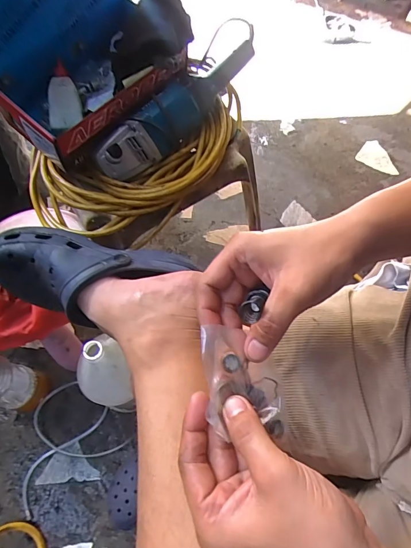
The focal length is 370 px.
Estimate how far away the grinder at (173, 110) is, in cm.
70.9
